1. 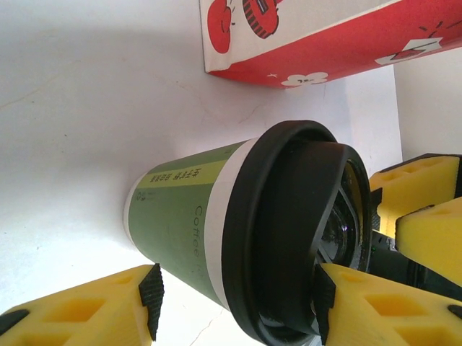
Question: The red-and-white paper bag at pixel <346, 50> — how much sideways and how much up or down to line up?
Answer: 67 millimetres to the right / 65 millimetres up.

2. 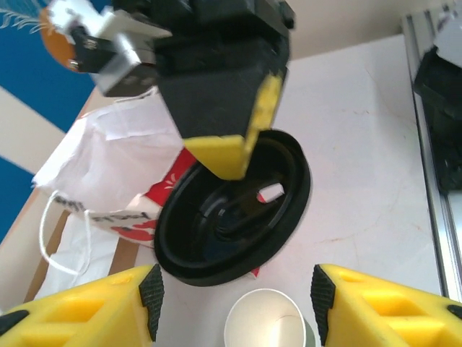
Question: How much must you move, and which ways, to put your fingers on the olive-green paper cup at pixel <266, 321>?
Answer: 44 millimetres to the right / 279 millimetres down / 191 millimetres forward.

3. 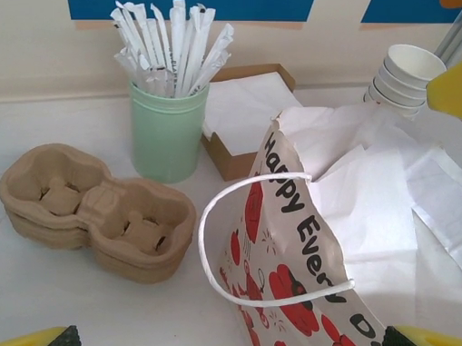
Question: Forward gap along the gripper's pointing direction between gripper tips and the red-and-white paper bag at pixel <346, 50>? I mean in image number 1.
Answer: 117 millimetres.

